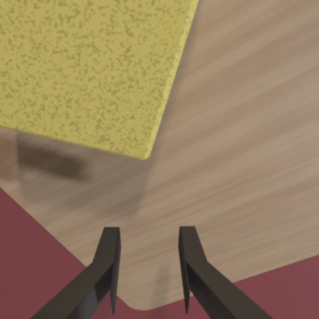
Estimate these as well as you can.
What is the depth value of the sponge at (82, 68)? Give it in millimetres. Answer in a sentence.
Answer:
From the lens, the sponge at (82, 68) is about 81 millimeters away.
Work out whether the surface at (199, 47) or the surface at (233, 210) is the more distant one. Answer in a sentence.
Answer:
When the surface at (199, 47) and the surface at (233, 210) are compared by camera distance, the farther is the surface at (233, 210).
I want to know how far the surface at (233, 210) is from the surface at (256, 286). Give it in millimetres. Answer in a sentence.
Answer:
The distance from the surface at (233, 210) to the surface at (256, 286) is 69 millimeters.
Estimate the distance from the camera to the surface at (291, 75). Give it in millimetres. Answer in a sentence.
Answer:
From the viewpoint of this photo, the surface at (291, 75) is 109 millimeters away.
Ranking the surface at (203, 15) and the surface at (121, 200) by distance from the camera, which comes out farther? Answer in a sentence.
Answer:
Between the surface at (203, 15) and the surface at (121, 200), the one lying at greater depth is the surface at (121, 200).
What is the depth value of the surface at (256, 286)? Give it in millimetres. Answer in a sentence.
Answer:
In camera coordinates, the surface at (256, 286) has a depth of 180 millimeters.
